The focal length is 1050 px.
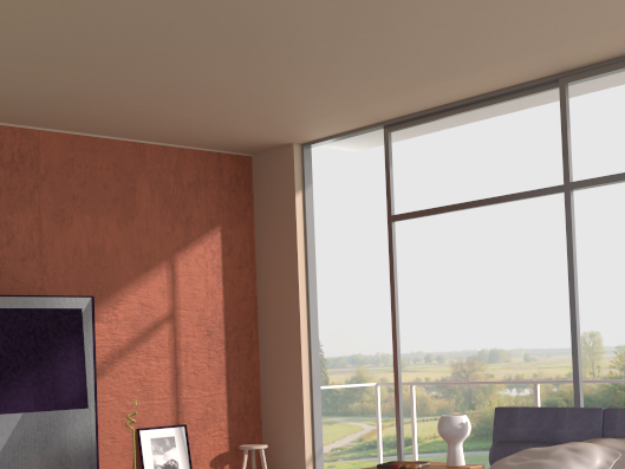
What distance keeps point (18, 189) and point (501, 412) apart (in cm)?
393

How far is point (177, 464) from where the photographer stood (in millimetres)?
8467

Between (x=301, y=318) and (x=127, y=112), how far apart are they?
2.30 m

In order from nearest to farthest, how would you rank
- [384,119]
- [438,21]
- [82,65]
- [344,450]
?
1. [438,21]
2. [82,65]
3. [384,119]
4. [344,450]

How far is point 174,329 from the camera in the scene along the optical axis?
8.69 meters

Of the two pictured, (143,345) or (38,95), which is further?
(143,345)

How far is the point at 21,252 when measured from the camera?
25.9 feet

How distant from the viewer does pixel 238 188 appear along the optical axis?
30.5 feet

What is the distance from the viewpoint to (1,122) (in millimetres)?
7908

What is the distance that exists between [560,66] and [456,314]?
63.2ft

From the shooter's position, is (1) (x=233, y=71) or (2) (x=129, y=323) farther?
(2) (x=129, y=323)

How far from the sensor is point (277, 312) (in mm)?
9064

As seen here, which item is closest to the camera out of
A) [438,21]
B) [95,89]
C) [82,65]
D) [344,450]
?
[438,21]

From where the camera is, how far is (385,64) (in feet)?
22.0

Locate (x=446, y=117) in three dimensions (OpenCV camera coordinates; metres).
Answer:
(1.00, -0.87, 7.89)

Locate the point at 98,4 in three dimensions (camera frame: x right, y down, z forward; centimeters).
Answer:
(-108, -116, 546)

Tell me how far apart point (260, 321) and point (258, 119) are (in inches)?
78.6

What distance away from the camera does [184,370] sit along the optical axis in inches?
342

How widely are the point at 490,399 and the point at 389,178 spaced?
59.8 feet

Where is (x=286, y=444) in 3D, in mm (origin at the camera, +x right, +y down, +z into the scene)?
(-224, 1802, 8886)

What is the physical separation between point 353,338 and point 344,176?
402cm

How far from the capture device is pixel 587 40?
633 cm
